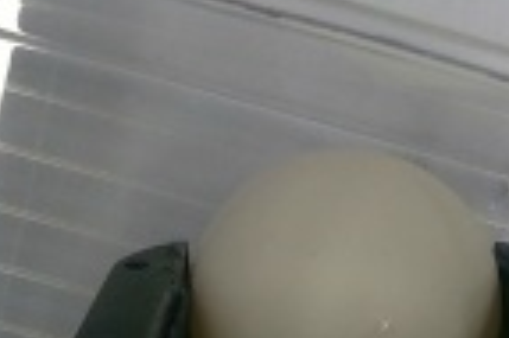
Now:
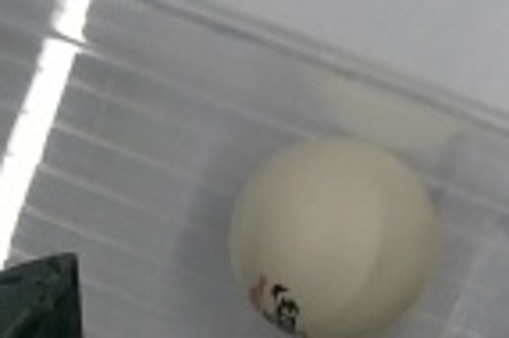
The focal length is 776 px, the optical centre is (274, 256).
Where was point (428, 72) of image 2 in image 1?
[393, 10]
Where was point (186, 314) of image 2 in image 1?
out of view
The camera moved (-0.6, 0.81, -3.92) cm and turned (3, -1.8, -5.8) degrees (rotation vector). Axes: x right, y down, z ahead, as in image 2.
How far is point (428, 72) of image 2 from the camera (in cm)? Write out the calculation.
Match in image 1: (393, 10)
Lens distortion: small
Without the rotation = (393, 10) rotated by (-3, 1.8, 5.8) degrees = (438, 67)
Disparity in x = 438 - 428 = 10 px
Pixels from centre = 438 - 274 = 164 px
Depth = (focal length * move right - pixels from centre * move ahead) / disparity = (776 * (-0.6) - 164 * (-3.92)) / 10 = (-465.6 - (-642.88)) / 10 = 177.28 / 10 = 17.7 cm
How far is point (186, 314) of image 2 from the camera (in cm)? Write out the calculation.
Match in image 1: out of view, so can't triangulate
Estimated depth: about 18.4 cm
